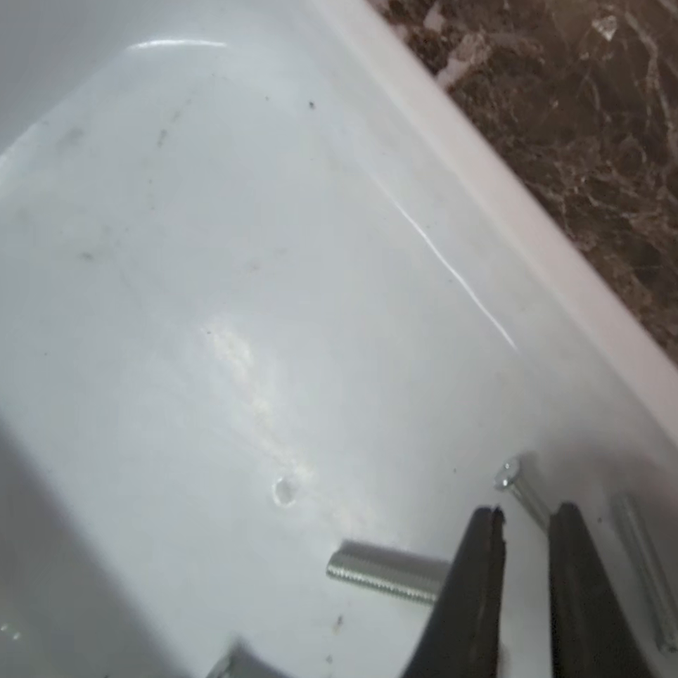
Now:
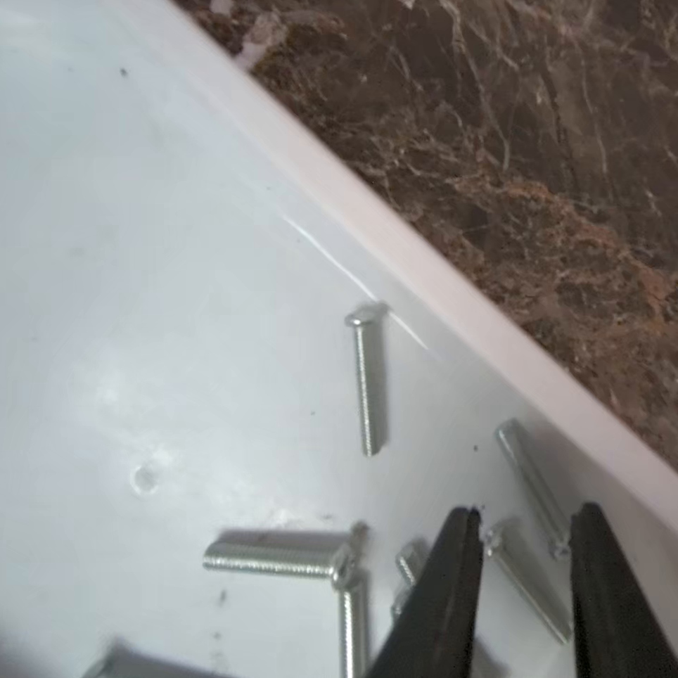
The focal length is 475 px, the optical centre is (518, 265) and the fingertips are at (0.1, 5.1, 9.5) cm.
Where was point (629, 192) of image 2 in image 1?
out of view
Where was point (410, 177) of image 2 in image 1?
[587, 206]
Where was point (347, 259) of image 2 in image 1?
[495, 304]
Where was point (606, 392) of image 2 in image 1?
out of view
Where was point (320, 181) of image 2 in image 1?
[501, 199]
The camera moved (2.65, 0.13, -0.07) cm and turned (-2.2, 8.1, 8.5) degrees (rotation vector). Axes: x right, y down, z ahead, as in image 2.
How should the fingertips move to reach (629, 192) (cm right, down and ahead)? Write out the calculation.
Match in image 1: out of view, so can't triangulate
Depth ~ 13.3 cm
Right of the camera = (x - centre x) * depth / focal length = (629 - 518) * 13.3 / 475 = 3.1 cm
Down from the camera = (y - centre y) * depth / focal length = (192 - 265) * 13.3 / 475 = -2.0 cm
Offset = (right, down, depth) - fingertips = (3.1, -2.0, 13.3) - (0.1, 5.1, 9.5) = (3.0, -7.1, 3.8) cm
Between the fingers? no
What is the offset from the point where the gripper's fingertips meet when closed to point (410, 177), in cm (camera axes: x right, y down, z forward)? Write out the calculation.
Match in image 1: (587, 206)
Lens distortion: small
Corrected for the turn = (587, 206) rotated by (2.2, -8.1, -8.5) degrees = (509, 183)
Shift in x = 509 - 410 = 99 px
Pixels from centre = 509 - 518 = -9 px
Depth = (focal length * move right - pixels from centre * move ahead) / shift = (475 * 2.65 - (-9) * (-0.07)) / 99 = (1258.75 - 0.63) / 99 = 1258.12 / 99 = 12.7 cm
Right of the camera ~ -2.9 cm
Down from the camera ~ -2.2 cm
Offset = (right, down, depth) - fingertips = (-2.9, -2.2, 12.7) - (0.1, 5.1, 9.5) = (-3.0, -7.3, 3.2) cm
Between the fingers? no
